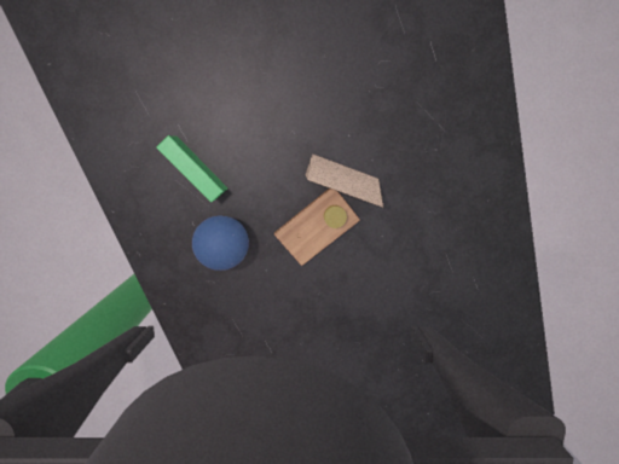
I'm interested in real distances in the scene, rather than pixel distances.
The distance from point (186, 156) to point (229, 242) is 0.110 m.
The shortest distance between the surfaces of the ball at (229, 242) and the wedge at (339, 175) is 0.099 m.
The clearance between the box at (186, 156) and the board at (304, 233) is 0.083 m.
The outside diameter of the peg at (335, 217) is 0.028 m.
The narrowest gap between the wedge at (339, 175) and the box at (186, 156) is 0.100 m.
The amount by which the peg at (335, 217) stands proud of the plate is 0.011 m.
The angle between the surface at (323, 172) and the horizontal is 66 degrees.
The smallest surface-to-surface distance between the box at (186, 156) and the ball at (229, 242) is 0.017 m.
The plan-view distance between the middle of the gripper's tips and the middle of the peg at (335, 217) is 0.061 m.
